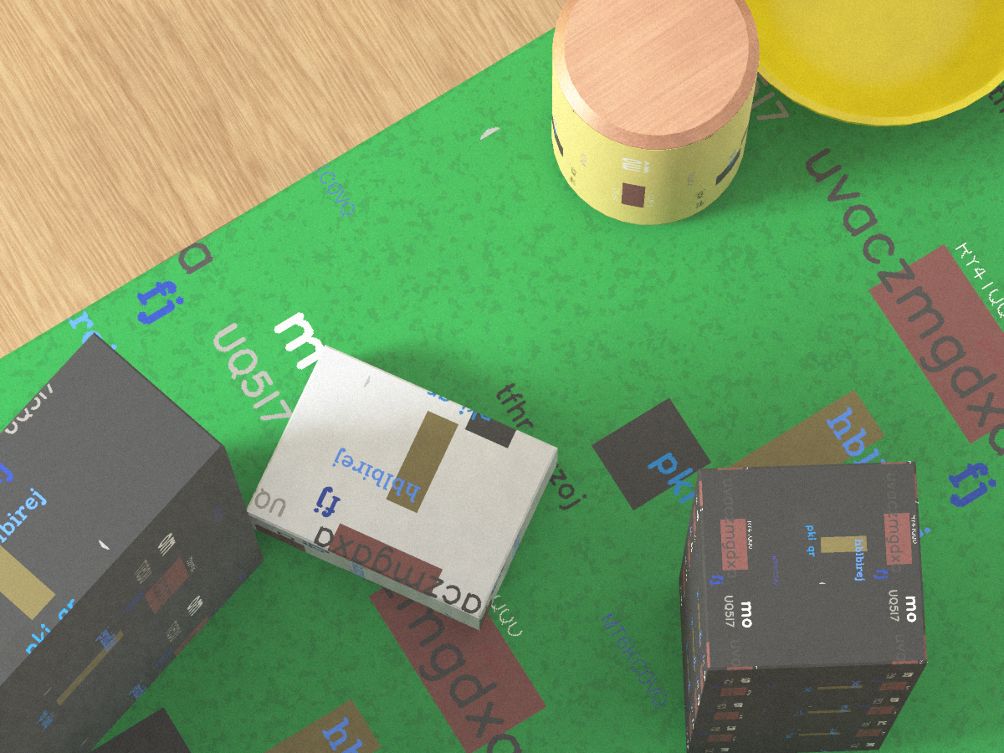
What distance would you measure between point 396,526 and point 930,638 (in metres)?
0.20

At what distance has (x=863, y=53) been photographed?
159.1cm

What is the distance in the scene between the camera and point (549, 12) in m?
2.38

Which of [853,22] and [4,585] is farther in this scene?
[853,22]

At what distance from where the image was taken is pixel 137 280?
157.7cm

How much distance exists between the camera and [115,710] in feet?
4.99

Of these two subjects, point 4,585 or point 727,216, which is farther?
point 727,216

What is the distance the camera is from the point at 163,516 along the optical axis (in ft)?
4.45

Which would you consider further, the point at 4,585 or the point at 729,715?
the point at 729,715

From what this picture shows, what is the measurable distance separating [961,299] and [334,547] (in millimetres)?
257

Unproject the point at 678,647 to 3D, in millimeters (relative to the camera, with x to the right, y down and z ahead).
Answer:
(65, 101, 1543)

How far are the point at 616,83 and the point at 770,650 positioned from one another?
0.24 metres

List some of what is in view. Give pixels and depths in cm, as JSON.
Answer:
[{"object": "can", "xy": [652, 103], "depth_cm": 147.7}]

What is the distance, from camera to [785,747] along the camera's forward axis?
1.52m

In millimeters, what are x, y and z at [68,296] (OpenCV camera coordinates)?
(-244, -45, 2340)

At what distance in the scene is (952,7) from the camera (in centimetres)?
159.4

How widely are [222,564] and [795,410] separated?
0.23 meters

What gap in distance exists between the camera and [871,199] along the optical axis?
5.190 ft
